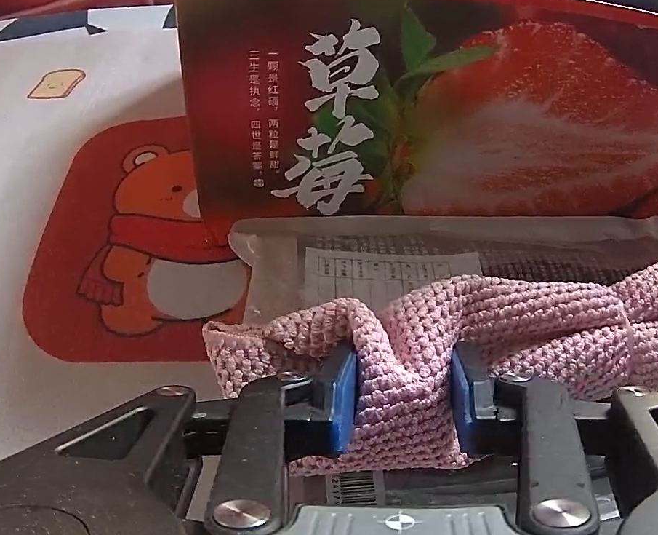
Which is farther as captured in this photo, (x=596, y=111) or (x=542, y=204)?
(x=542, y=204)

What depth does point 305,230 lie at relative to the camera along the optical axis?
0.240m

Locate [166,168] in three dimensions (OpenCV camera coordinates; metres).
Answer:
(-0.095, -0.055, 0.301)

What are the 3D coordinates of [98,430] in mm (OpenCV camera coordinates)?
(-41, 29, 86)

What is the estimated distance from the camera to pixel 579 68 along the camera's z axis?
0.193 metres

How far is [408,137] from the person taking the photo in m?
0.217

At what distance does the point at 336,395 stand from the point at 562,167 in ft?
0.571

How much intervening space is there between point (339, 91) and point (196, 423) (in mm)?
143

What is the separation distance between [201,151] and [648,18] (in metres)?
0.193

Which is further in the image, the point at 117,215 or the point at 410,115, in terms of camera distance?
the point at 117,215

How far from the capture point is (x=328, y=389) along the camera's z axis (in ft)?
0.373

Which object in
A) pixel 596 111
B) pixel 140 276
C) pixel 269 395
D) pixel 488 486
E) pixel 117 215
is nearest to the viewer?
pixel 269 395

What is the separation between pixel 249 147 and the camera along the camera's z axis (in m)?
0.217

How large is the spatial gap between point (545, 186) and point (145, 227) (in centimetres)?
19.9

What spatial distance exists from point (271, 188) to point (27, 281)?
133 millimetres

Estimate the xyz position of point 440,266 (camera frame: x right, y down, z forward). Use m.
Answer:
(0.047, 0.000, 0.224)

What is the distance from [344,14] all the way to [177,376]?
5.98 inches

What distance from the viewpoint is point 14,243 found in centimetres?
25.5

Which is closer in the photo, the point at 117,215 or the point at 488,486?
the point at 488,486

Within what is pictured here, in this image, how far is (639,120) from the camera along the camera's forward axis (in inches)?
8.35

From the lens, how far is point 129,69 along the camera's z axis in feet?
1.258

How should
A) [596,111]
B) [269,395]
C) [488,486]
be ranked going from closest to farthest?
1. [269,395]
2. [488,486]
3. [596,111]

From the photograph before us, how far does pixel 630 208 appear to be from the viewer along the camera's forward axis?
0.254 m
